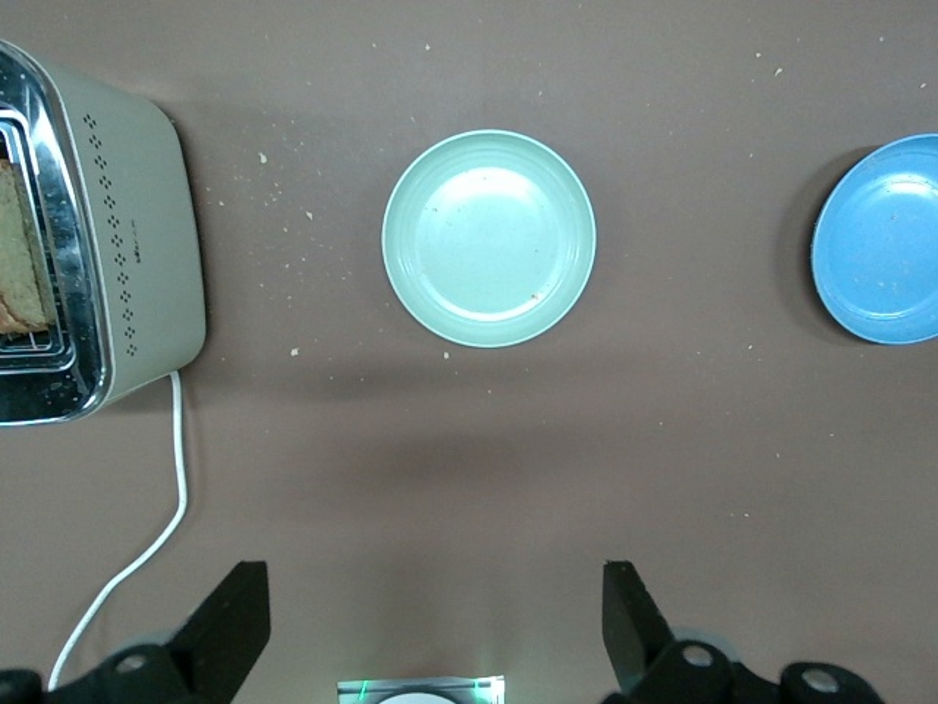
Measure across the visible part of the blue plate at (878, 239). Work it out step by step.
Physical span ≈ 18.3 cm
Opposite edges: (874, 151), (874, 342)
Span in the image = 342 - 151 = 191 px
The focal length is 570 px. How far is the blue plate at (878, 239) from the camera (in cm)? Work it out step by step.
Distance = focal length · physical span / span in the image = 570 · 18.3 / 191 = 54.6 cm
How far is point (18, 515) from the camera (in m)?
0.599
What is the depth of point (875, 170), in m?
0.532
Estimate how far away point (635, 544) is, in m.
0.633
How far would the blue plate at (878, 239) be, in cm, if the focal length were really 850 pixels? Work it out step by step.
Distance = focal length · physical span / span in the image = 850 · 18.3 / 191 = 81.4 cm
